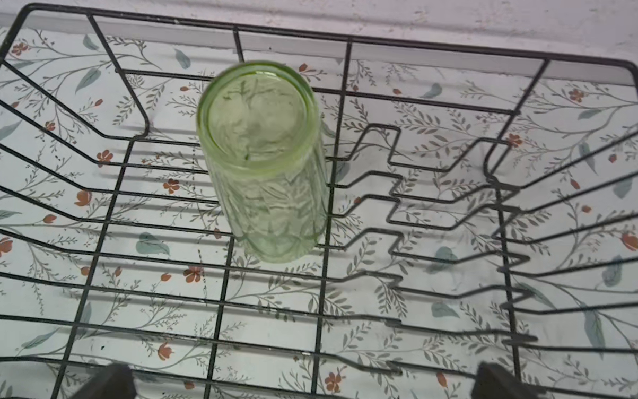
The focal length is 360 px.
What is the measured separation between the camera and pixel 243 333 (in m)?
0.294

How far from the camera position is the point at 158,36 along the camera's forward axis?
390 millimetres

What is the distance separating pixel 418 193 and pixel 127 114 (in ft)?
0.989

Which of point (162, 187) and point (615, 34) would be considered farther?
point (615, 34)

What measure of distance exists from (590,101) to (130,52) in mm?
499

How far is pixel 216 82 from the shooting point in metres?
0.176

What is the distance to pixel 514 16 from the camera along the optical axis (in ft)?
1.253

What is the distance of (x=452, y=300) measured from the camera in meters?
0.310

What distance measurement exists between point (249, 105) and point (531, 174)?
0.301 m

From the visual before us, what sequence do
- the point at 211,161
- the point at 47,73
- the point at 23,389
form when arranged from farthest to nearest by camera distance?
the point at 47,73 → the point at 23,389 → the point at 211,161

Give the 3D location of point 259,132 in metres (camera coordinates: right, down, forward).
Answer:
(-0.028, -0.030, 0.166)

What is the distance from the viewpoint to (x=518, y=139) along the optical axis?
364 millimetres

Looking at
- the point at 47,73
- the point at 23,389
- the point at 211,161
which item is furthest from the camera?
the point at 47,73

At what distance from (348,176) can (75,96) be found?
29.7 centimetres

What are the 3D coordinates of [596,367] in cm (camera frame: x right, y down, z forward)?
(22.2, 12.5, 29.9)

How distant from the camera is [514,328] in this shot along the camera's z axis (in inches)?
12.01

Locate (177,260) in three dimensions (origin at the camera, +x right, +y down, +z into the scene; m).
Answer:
(-0.124, 0.050, 0.310)

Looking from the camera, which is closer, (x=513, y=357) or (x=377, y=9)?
(x=513, y=357)

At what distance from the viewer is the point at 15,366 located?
0.279 m

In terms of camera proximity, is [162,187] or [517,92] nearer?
[162,187]

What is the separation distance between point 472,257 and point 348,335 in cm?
12.8

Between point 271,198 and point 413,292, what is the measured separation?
7.08 inches

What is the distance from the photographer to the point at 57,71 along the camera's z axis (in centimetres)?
37.0
